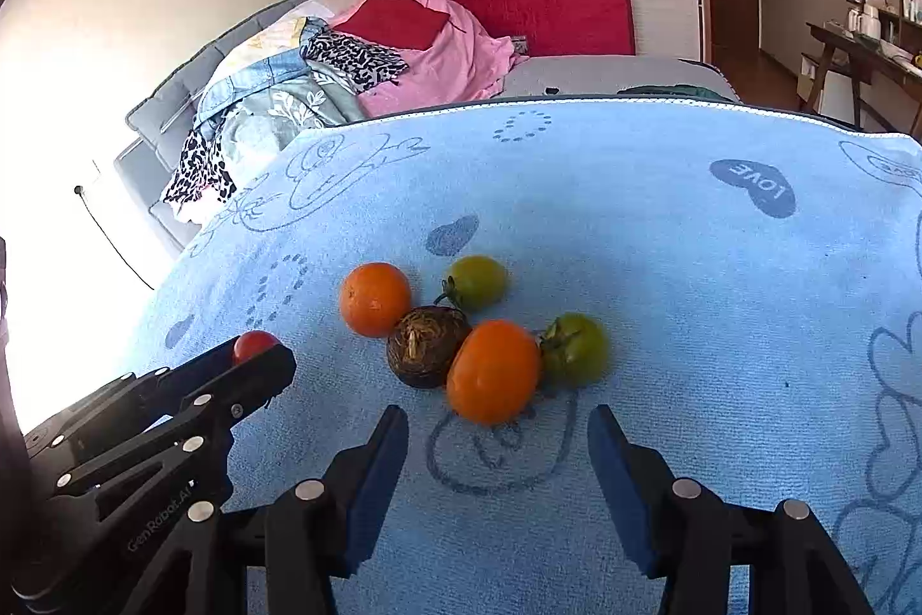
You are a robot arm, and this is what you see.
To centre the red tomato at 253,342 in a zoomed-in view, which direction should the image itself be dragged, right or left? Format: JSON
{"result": "right"}
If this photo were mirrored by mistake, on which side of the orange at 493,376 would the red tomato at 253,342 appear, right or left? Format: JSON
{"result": "right"}
